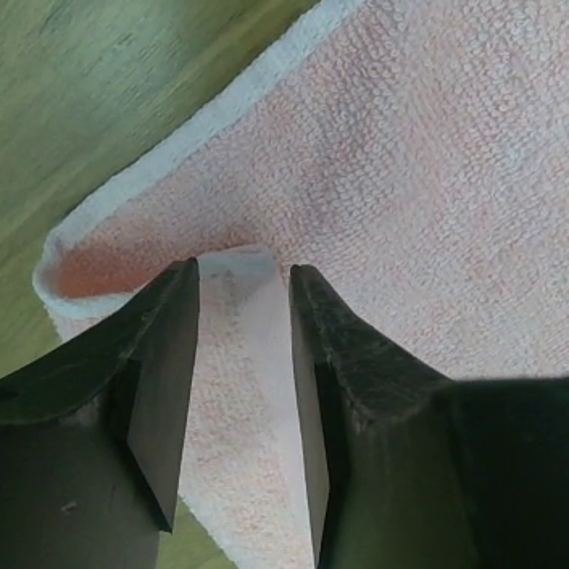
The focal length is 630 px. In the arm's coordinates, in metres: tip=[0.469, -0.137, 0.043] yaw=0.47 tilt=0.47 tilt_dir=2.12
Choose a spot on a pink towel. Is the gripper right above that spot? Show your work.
Pink towel: pixel (511, 136)
Where the gripper would land: (248, 236)
Error right in the image ≈ 0.065 m
Error up in the image ≈ 0.029 m
Image right, in the arm's axes = (cos(yaw), sin(yaw)) = (cos(0.47), sin(0.47)) = (0.892, 0.453)
Image up, in the arm's axes = (-sin(yaw), cos(yaw)) = (-0.453, 0.892)
Move = error right · image right + error up · image up = 0.065 · (0.892, 0.453) + 0.029 · (-0.453, 0.892) = (0.045, 0.055) m
Target = tip + move = (0.469, -0.137) + (0.045, 0.055) = (0.514, -0.082) m
Length of the move = √(0.045² + 0.055²) = 0.071 m
Lined up (within 0.02 m)? 0.071 ≥ 0.02, so no
